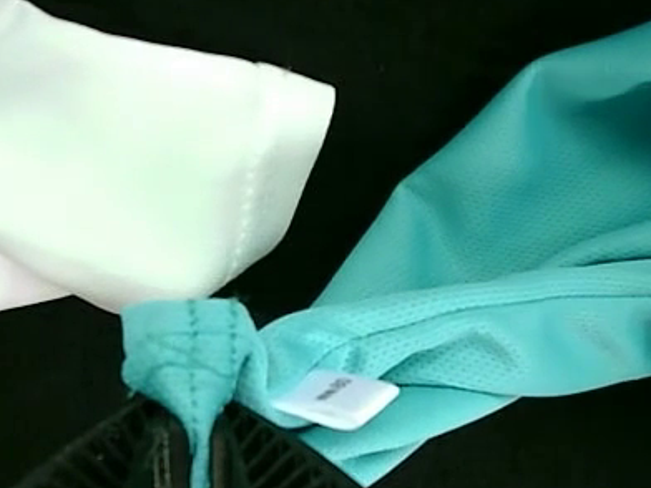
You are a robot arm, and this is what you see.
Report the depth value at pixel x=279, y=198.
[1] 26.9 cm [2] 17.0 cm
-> 2
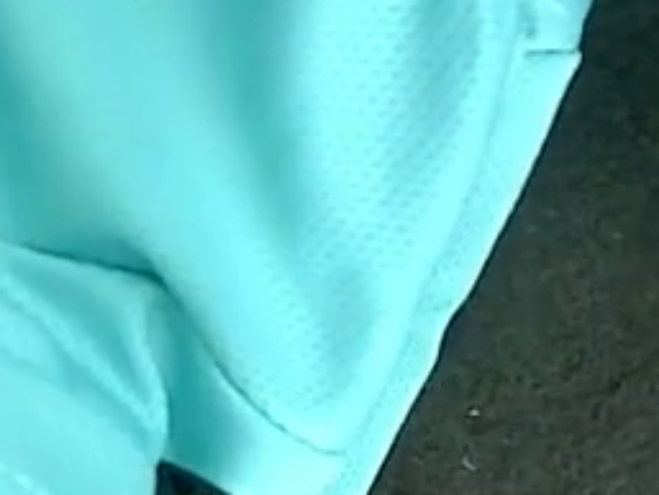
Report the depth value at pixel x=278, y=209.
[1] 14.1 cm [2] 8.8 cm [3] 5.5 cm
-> 1
